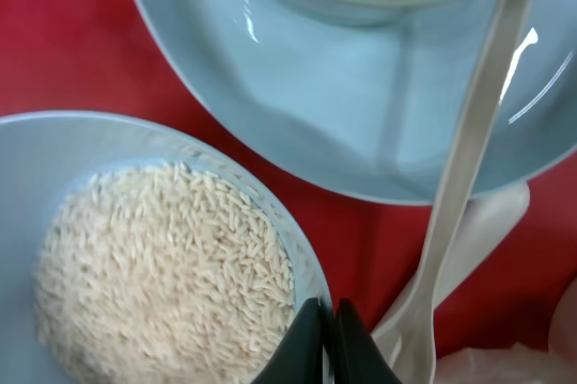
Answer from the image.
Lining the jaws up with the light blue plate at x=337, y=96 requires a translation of 3 mm to the right and 49 mm up.
